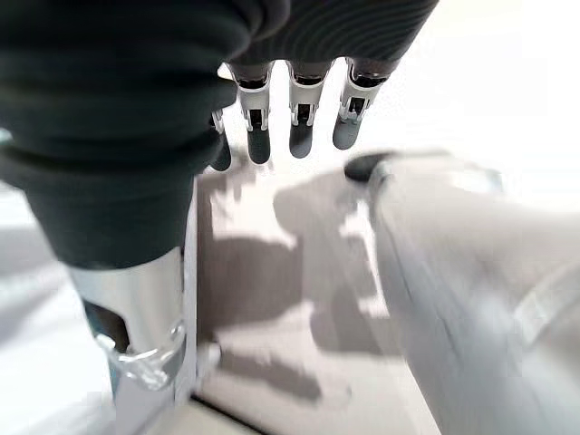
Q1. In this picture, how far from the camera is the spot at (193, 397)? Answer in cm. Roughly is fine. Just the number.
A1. 91

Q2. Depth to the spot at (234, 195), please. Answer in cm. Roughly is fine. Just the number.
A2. 78

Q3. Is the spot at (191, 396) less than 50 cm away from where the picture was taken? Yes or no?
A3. no

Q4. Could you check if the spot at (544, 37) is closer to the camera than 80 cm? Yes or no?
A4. yes

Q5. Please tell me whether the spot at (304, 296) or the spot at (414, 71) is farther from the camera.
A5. spot at (304, 296)

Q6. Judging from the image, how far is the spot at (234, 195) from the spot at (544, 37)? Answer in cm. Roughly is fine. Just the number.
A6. 70

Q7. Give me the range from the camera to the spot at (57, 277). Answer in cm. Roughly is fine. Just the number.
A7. 39

